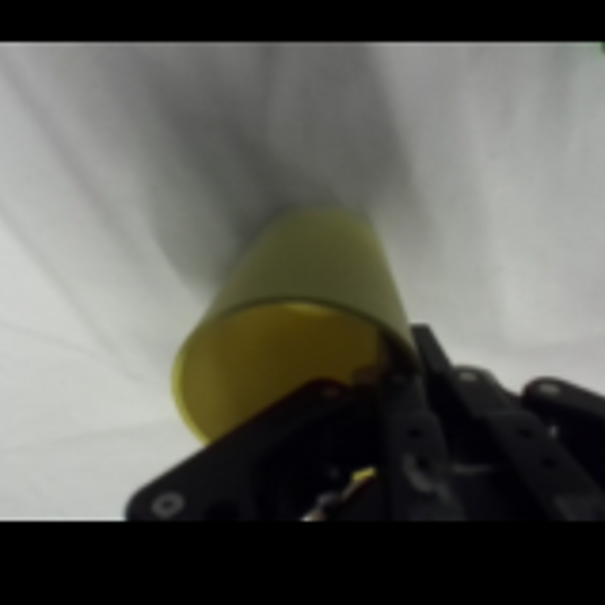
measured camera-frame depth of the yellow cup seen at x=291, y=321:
199 millimeters.
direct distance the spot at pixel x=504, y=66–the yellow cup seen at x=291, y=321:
130 millimeters.
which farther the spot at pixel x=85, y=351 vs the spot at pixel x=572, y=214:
The spot at pixel x=85, y=351.
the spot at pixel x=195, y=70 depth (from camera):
165 millimeters.
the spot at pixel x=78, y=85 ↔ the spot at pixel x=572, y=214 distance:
207 millimeters.
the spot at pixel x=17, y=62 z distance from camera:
163 millimeters.
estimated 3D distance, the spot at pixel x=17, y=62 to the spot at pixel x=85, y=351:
126 millimeters.
